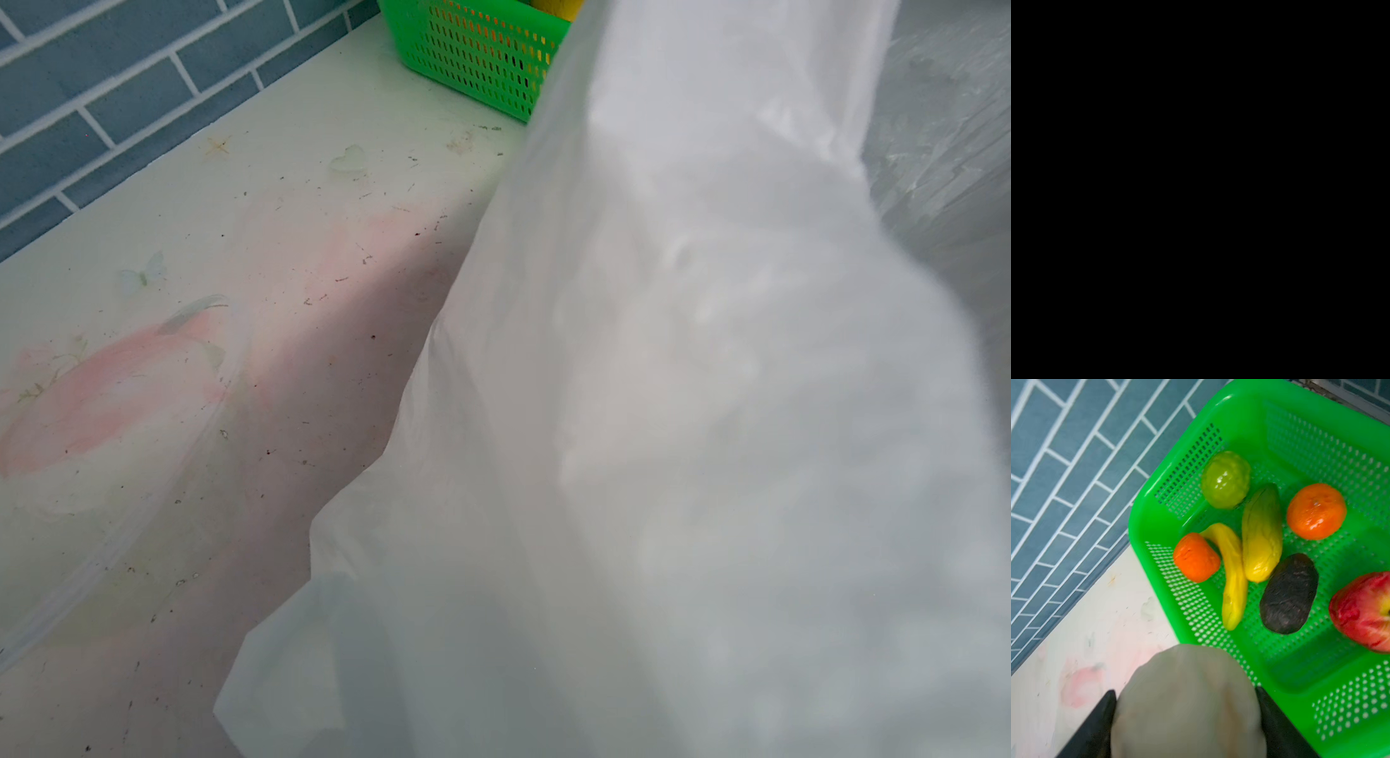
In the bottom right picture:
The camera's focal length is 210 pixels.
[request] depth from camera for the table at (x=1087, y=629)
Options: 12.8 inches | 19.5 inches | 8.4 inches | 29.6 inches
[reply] 19.5 inches
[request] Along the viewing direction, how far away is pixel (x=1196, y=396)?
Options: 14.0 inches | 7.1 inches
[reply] 14.0 inches
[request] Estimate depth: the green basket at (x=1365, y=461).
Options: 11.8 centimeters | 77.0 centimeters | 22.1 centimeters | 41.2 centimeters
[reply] 22.1 centimeters
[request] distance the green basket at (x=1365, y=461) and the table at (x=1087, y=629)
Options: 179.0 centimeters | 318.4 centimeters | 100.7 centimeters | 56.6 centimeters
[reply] 56.6 centimeters
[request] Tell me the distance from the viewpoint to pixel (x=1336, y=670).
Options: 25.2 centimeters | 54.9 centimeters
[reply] 25.2 centimeters
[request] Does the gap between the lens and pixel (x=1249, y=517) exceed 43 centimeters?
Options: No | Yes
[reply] No
